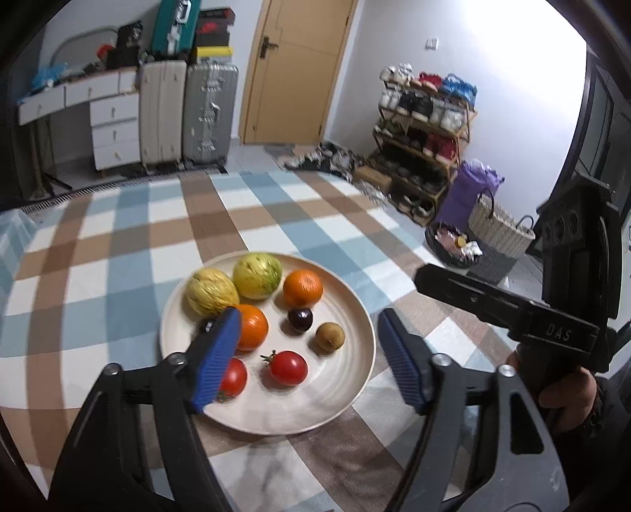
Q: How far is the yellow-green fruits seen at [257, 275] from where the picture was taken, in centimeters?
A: Roughly 22.7 centimeters from the viewpoint.
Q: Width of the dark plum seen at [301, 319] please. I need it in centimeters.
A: Looks like 2.4 centimeters.
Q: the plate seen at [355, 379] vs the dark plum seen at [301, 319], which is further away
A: The dark plum is more distant.
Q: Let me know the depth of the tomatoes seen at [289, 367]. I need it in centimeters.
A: That's 17.5 centimeters.
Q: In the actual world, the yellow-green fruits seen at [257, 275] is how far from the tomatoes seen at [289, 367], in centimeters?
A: 9.2 centimeters
